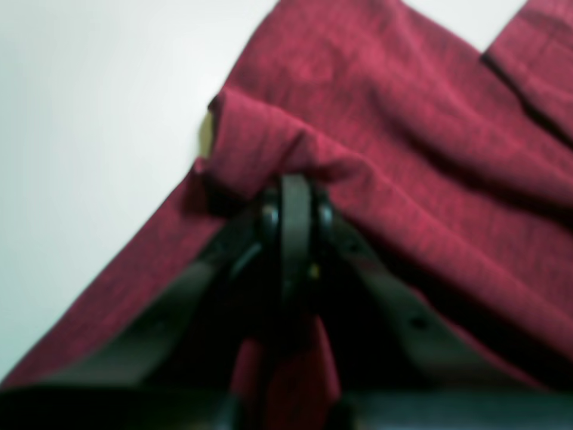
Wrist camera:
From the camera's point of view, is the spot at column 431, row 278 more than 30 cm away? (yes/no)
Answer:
no
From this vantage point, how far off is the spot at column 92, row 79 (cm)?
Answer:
about 12.9 cm
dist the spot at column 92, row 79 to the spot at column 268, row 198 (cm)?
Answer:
about 8.9 cm
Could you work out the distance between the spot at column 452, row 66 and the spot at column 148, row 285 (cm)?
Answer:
about 17.0 cm
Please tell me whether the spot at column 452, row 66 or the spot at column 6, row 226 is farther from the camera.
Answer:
the spot at column 452, row 66
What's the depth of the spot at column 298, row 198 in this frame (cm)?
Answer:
about 10.5 cm
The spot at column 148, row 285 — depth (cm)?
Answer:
about 11.3 cm
